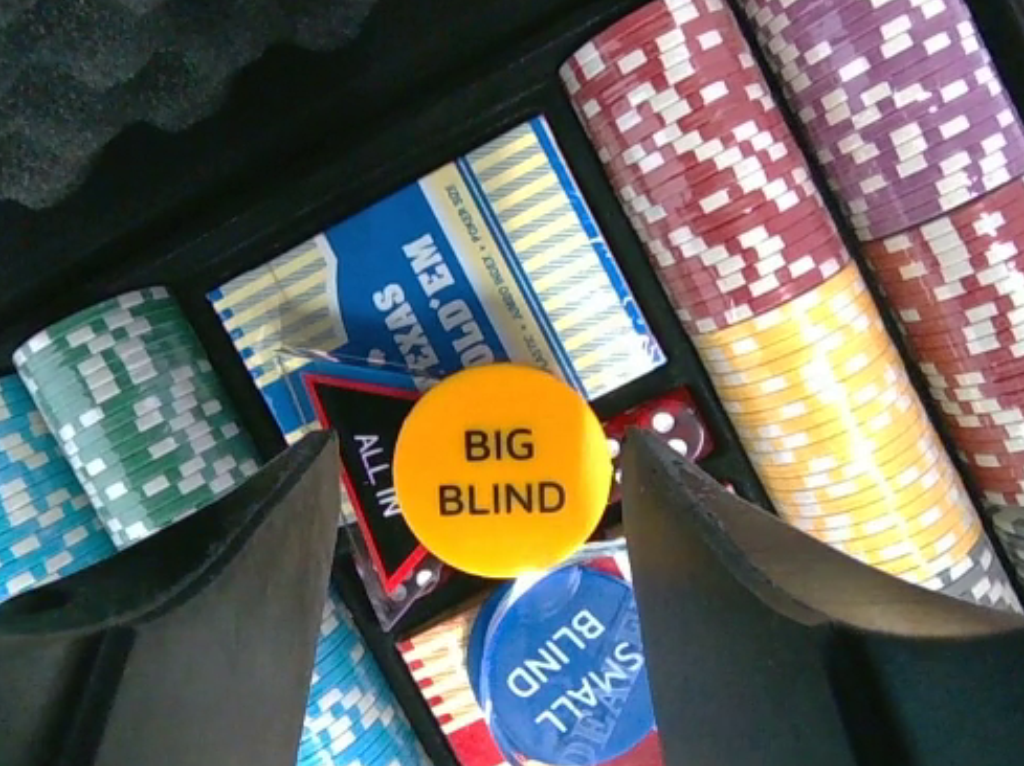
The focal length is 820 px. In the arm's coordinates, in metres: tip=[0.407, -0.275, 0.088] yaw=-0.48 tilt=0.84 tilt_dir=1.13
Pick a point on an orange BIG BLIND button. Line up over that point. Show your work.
Orange BIG BLIND button: at (503, 476)
Going straight down, the gripper lands at: (486, 429)
Error right in the image ≈ 0.003 m
Error up in the image ≈ -0.011 m
Image right, in the arm's axes = (cos(yaw), sin(yaw)) = (cos(-0.48), sin(-0.48)) = (0.887, -0.462)
Image up, in the arm's axes = (-sin(yaw), cos(yaw)) = (0.462, 0.887)
Move = error right × image right + error up × image up = 0.003 × (0.887, -0.462) + (-0.011) × (0.462, 0.887) = (-0.002, -0.011) m
Goal = tip + move = (0.407, -0.275) + (-0.002, -0.011) = (0.405, -0.286) m
Length of the move = √((-0.002)² + (-0.011)²) = 0.011 m
Lined up before the move (within 0.02 m)? 0.011 < 0.02, so yes
